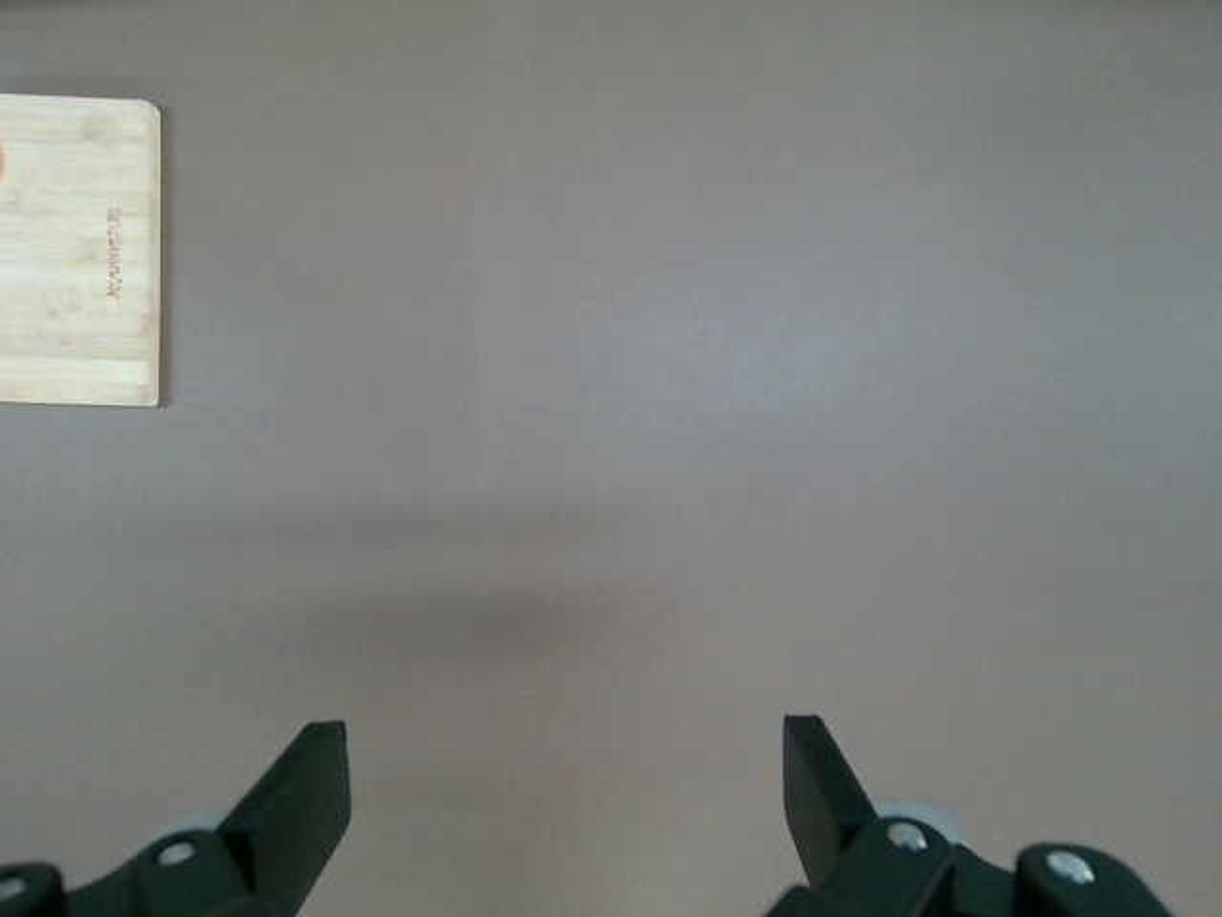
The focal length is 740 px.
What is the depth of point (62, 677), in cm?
61.2
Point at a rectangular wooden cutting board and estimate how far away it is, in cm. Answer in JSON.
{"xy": [79, 157], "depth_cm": 57.8}
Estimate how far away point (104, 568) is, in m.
0.61
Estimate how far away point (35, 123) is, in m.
0.58
